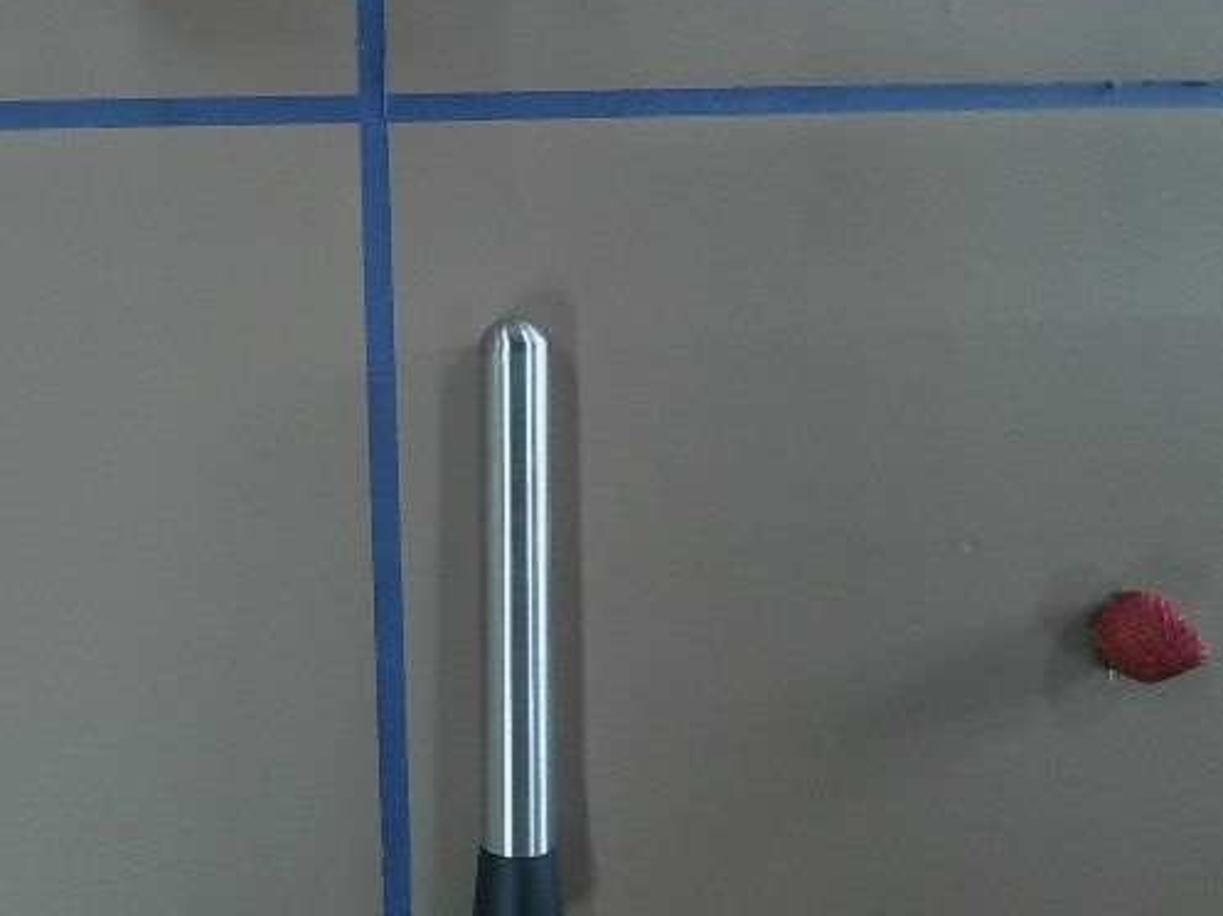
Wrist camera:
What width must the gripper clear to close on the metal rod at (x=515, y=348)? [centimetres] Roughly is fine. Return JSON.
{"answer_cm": 2}
